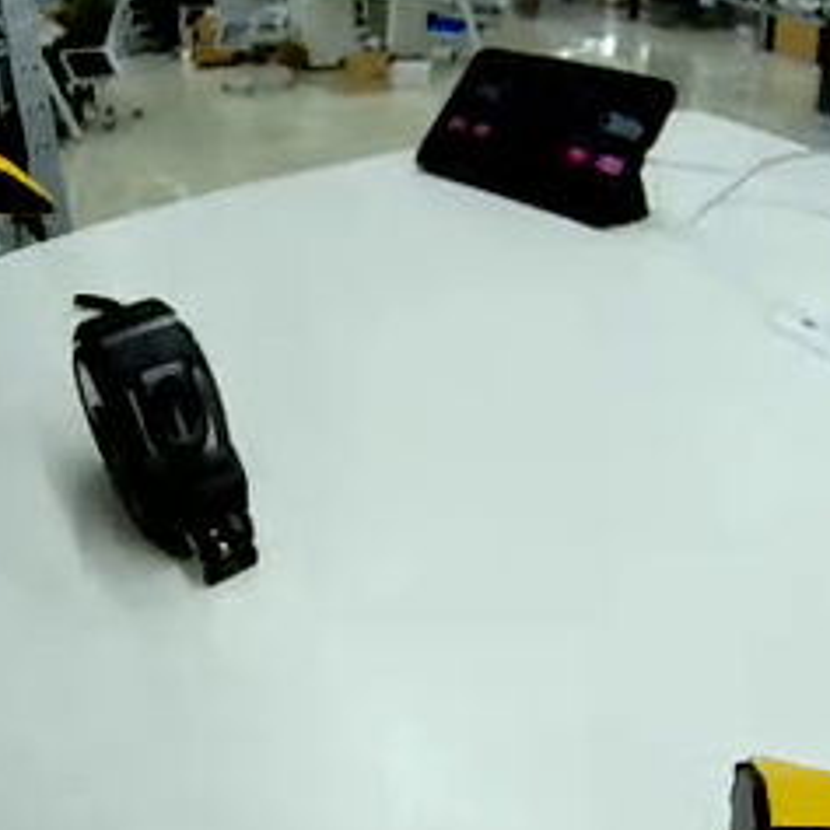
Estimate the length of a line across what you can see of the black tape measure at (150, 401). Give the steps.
Physical size ≈ 12.0 cm
Edge pixels: (117, 301), (212, 583)
Apparent size = √((212 − 117)² + (583 − 301)²) = 298 px
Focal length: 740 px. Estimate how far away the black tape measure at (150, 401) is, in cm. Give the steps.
Distance from the camera = focal length × physical size ÷ apparent size = 740 × 12.0 ÷ 298 = 29.8 cm
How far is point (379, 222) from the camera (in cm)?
54.5
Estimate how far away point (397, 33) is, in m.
4.032
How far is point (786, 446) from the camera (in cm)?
30.8
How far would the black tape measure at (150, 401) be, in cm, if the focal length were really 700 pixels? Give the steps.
Distance from the camera = focal length × physical size ÷ apparent size = 700 × 12.0 ÷ 298 = 28.2 cm
